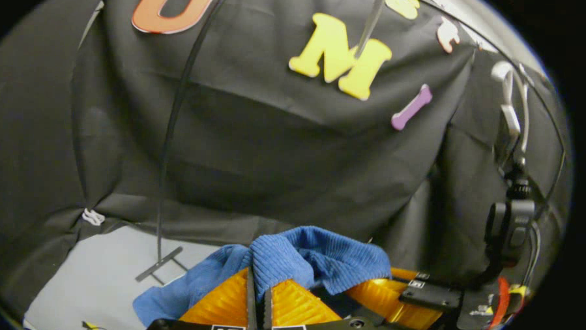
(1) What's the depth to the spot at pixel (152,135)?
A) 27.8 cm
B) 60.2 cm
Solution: B) 60.2 cm
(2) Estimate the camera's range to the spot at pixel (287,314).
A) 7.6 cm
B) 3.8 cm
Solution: A) 7.6 cm
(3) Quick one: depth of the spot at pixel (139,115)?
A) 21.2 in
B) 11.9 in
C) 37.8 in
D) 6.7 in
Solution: A) 21.2 in
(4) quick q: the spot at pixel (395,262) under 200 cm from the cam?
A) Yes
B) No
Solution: A) Yes
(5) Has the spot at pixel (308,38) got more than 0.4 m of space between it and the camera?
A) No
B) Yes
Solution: B) Yes
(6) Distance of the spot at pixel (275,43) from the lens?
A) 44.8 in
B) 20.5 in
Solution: B) 20.5 in
